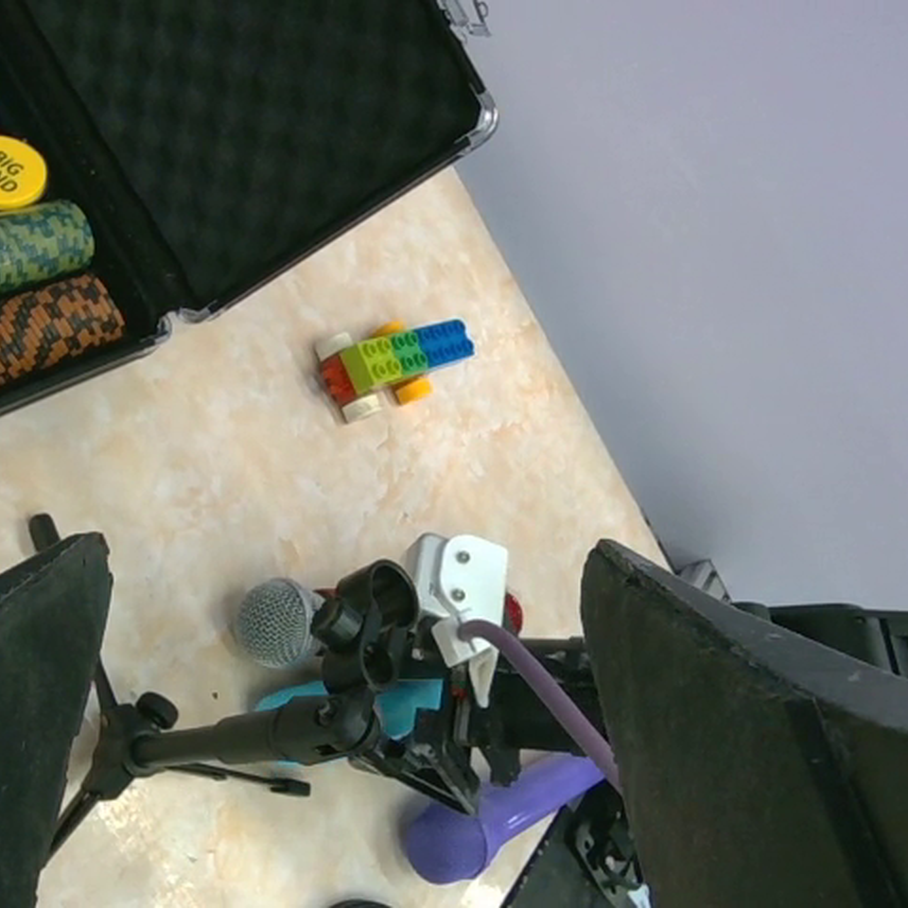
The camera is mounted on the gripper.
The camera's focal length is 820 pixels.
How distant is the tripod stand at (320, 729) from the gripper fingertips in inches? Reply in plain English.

Distance from the fingertips to the tripod stand: 5.6 inches.

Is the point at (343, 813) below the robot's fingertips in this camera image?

Yes.

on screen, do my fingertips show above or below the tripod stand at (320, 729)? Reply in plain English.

In the frame, the fingertips are above the tripod stand at (320, 729).

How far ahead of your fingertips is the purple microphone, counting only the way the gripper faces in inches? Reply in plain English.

Only counting the approach direction, the purple microphone is forward of the fingertip plane by 2.2 inches.

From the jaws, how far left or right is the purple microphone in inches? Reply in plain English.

With respect to the gripper tips, the lateral displacement of the purple microphone is 2.8 inches to the right.

